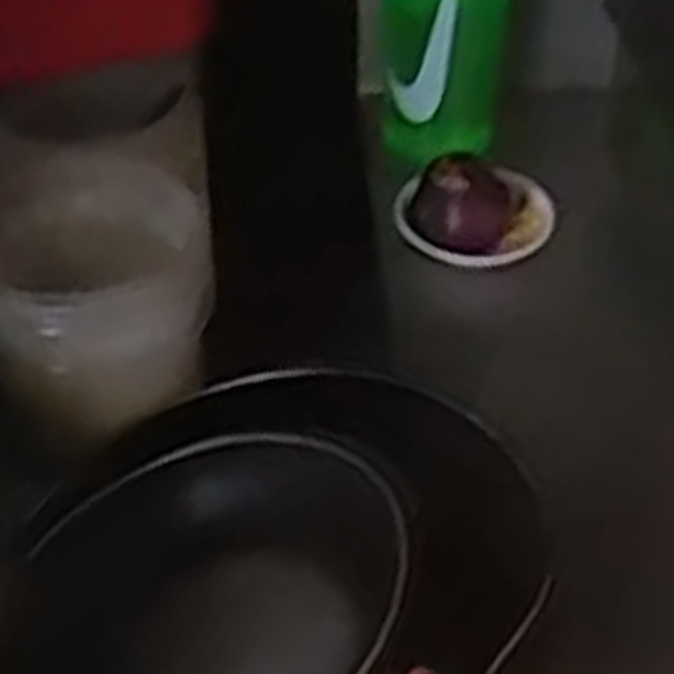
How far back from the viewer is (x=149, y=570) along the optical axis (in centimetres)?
67.7

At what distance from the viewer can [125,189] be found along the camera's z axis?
28.11 inches

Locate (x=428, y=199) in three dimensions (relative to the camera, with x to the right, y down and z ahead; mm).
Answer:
(49, -73, 783)

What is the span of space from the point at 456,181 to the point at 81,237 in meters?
0.198

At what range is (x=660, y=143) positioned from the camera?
742 millimetres

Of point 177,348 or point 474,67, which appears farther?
point 474,67

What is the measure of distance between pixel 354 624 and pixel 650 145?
293 millimetres

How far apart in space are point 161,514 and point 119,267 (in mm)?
132

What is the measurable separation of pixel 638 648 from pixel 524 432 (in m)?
0.127

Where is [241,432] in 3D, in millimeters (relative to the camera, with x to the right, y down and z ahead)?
(-44, 44, 671)

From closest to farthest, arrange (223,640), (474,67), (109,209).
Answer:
(223,640)
(109,209)
(474,67)

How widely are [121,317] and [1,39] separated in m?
0.200

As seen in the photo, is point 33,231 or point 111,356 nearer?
point 111,356

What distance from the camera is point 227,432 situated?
0.673m

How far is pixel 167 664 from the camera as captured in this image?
656mm

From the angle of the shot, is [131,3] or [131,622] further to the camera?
[131,3]

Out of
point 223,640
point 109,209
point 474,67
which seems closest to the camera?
point 223,640

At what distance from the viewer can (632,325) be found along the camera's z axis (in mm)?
772

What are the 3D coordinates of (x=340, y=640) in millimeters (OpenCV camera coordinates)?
(1, 133, 631)

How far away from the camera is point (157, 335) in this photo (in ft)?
2.241

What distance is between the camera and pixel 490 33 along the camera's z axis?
32.98 inches

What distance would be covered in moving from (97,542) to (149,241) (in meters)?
0.149

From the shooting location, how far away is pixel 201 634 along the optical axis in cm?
65.7
